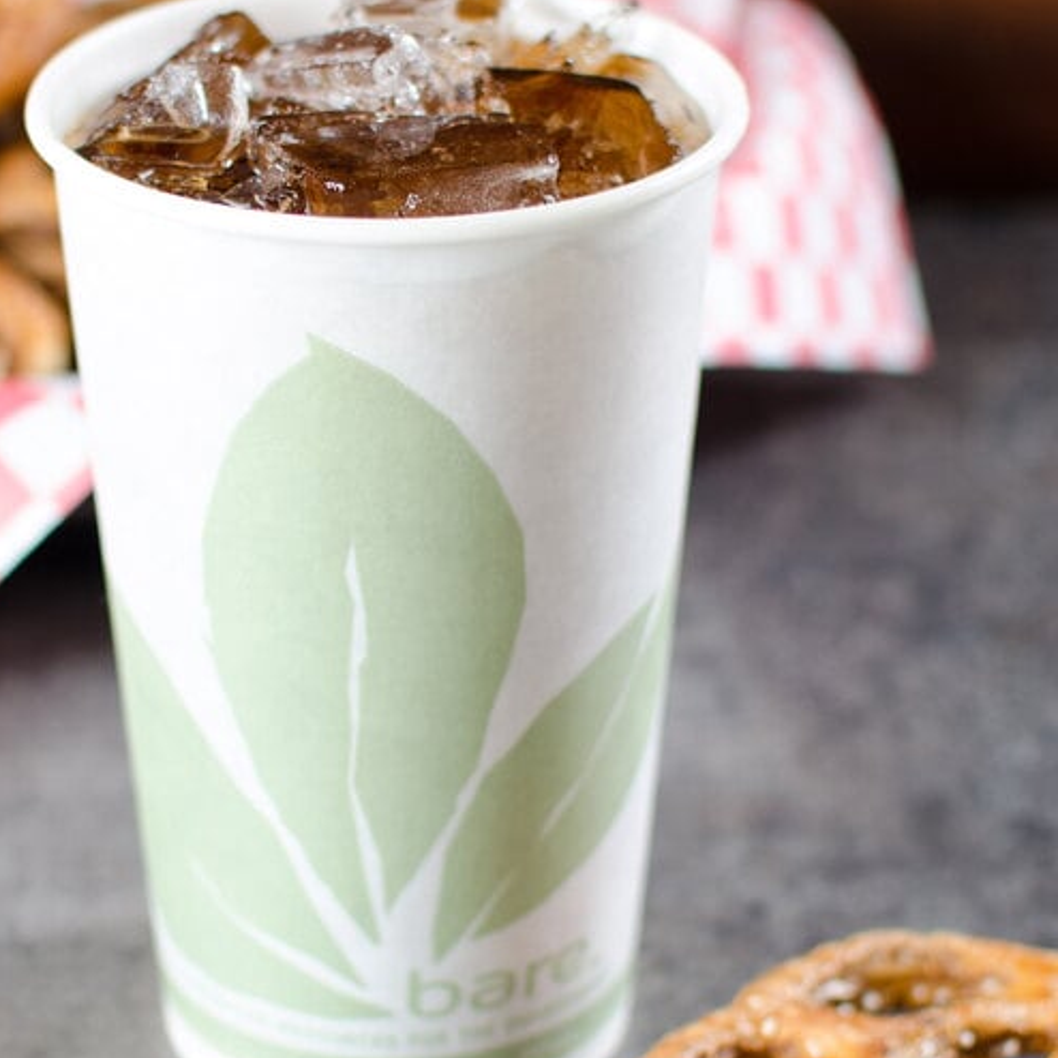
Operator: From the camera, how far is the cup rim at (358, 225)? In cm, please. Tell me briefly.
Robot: The cup rim at (358, 225) lies at roughly 33 cm from the camera.
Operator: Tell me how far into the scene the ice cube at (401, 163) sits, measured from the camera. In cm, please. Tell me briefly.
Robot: In camera coordinates, the ice cube at (401, 163) has a depth of 35 cm.
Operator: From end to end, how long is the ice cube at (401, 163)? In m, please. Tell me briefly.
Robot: End to end, the ice cube at (401, 163) spans about 0.04 m.
